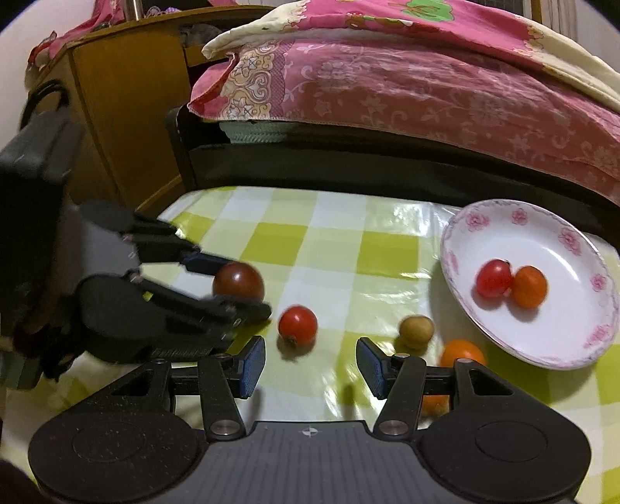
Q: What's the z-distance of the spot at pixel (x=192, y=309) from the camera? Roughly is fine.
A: 15 cm
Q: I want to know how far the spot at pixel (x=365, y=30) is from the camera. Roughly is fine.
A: 24 cm
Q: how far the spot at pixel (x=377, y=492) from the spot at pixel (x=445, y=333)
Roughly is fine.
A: 18 cm
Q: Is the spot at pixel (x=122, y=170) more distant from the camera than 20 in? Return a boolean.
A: true
